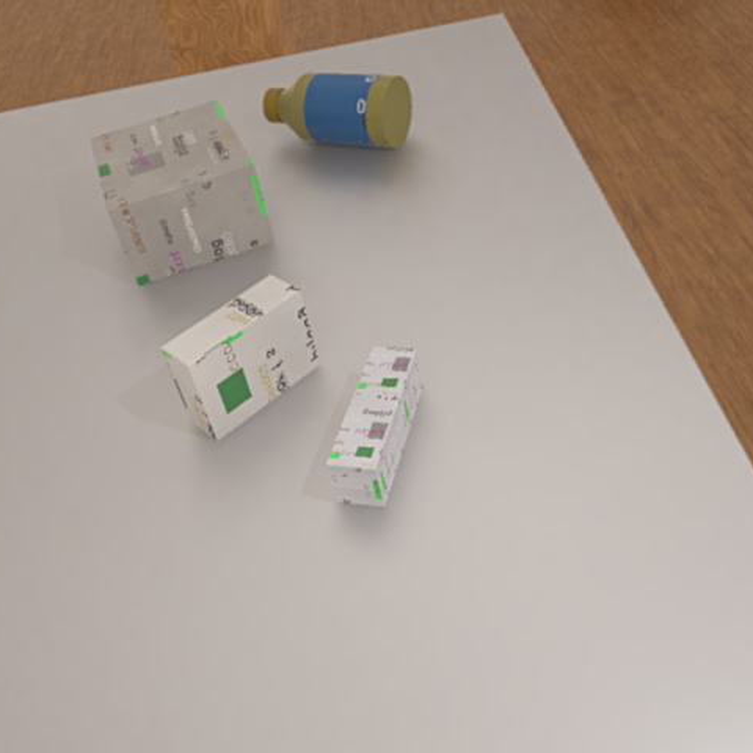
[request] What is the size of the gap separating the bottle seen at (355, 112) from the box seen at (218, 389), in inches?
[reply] About 9.5 inches
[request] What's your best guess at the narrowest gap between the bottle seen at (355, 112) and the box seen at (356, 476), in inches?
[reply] About 10.9 inches
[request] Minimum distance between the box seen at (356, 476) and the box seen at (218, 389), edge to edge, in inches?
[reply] About 1.8 inches
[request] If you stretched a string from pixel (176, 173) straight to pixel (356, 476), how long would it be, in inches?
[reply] About 11.9 inches
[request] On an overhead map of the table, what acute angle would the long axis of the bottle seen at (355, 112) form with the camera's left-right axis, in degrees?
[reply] About 25 degrees
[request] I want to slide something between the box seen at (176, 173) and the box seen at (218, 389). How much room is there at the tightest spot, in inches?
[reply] About 5.2 inches
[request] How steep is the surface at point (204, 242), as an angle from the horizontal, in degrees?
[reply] About 90 degrees
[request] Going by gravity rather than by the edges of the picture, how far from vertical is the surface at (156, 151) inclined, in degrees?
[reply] About 90 degrees
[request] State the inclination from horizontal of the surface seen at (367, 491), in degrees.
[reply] About 90 degrees
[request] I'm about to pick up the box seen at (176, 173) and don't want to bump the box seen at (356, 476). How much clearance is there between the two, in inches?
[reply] About 7.6 inches
